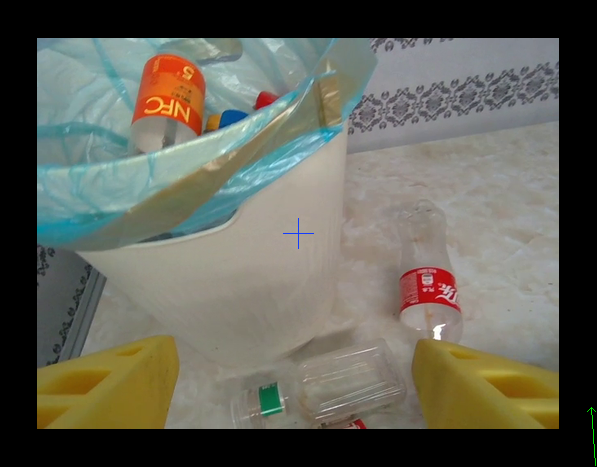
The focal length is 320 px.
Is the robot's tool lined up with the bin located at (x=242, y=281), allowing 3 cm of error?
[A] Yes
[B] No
B
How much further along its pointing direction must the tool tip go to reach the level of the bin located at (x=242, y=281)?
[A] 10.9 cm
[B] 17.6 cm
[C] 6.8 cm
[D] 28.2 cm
A
